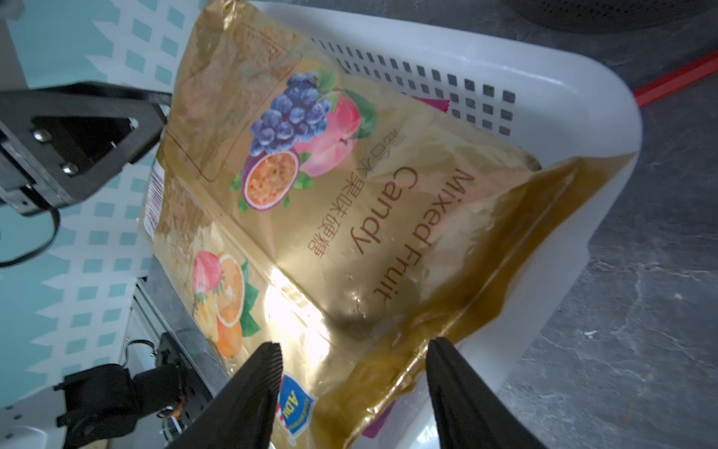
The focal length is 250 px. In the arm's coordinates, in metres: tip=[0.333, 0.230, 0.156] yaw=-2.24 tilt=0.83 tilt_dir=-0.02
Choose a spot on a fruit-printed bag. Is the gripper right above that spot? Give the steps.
Fruit-printed bag: pixel (345, 223)
Going straight down, the gripper lands at: (370, 352)
Offset right in the image ≈ -0.008 m
Offset up in the image ≈ 0.050 m
Image right, in the arm's axes = (cos(yaw), sin(yaw)) = (cos(-2.24), sin(-2.24)) = (-0.620, -0.784)
Image up, in the arm's axes = (-sin(yaw), cos(yaw)) = (0.784, -0.620)
Move = offset right * image right + offset up * image up = -0.008 * (-0.620, -0.784) + 0.050 * (0.784, -0.620) = (0.044, -0.025) m
New position = tip + move = (0.333, 0.230) + (0.044, -0.025) = (0.377, 0.205) m
Distance to move = sqrt(0.044^2 + (-0.025)^2) = 0.051 m
Lined up (within 0.02 m)? 0.051 >= 0.02, so no
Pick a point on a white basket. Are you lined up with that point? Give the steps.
White basket: pixel (539, 95)
Going straight down, the gripper lands at: (370, 352)
Offset right in the image ≈ 0.067 m
Offset up in the image ≈ 0.105 m
Image right, in the arm's axes = (cos(yaw), sin(yaw)) = (cos(-2.24), sin(-2.24)) = (-0.620, -0.784)
Image up, in the arm's axes = (-sin(yaw), cos(yaw)) = (0.784, -0.620)
Move = offset right * image right + offset up * image up = 0.067 * (-0.620, -0.784) + 0.105 * (0.784, -0.620) = (0.041, -0.118) m
New position = tip + move = (0.333, 0.230) + (0.041, -0.118) = (0.374, 0.112) m
Distance to move = sqrt(0.041^2 + (-0.118)^2) = 0.125 m
Lined up (within 0.02 m)? 0.125 >= 0.02, so no
